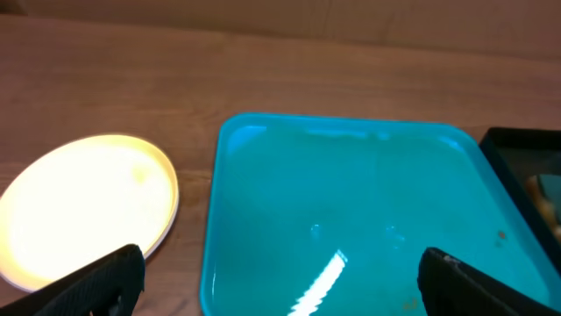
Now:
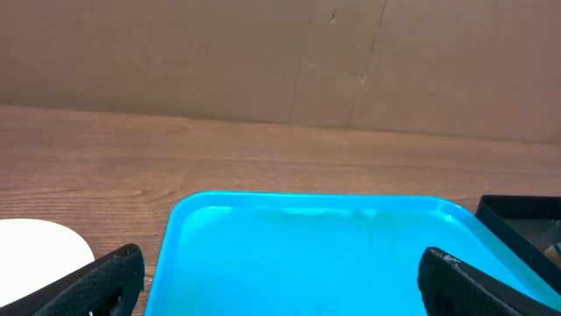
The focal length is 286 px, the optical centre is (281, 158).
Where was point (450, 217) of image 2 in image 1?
[455, 144]
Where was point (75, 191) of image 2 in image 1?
[143, 109]
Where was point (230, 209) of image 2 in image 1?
[265, 129]
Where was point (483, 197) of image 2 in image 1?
[490, 128]
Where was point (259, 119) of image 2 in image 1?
[292, 34]
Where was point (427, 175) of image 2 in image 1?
[448, 102]
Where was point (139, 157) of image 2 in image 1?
[187, 76]
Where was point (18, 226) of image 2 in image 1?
[118, 141]
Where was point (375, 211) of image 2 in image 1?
[389, 135]
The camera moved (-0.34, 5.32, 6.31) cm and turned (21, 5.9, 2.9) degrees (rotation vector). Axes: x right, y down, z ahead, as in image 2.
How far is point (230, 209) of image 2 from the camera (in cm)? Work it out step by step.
In image 1: (265, 129)
Lens distortion: small
With the camera's turn undone = (265, 129) rotated by (-21, -5.9, -2.9) degrees = (235, 238)
Disparity in y = 238 - 209 = 29 px
Pixels from centre = 238 - 158 = 80 px
Depth = (focal length * move down - pixels from centre * move ahead) / disparity = (286 * 5.32 - 80 * 6.31) / 29 = (1521.52 - 504.8) / 29 = 1016.72 / 29 = 35.1 cm
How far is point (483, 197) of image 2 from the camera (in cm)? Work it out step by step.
In image 1: (490, 128)
Lens distortion: small
With the camera's turn undone = (490, 128) rotated by (-21, -5.9, -2.9) degrees = (453, 224)
Disparity in x = 453 - 483 = -30 px
Pixels from centre = 453 - 281 = 172 px
Depth = (focal length * move right - pixels from centre * move ahead) / disparity = (286 * (-0.34) - 172 * 6.31) / (-30) = (-97.24 - 1085.32) / (-30) = -1182.56 / (-30) = 39.4 cm
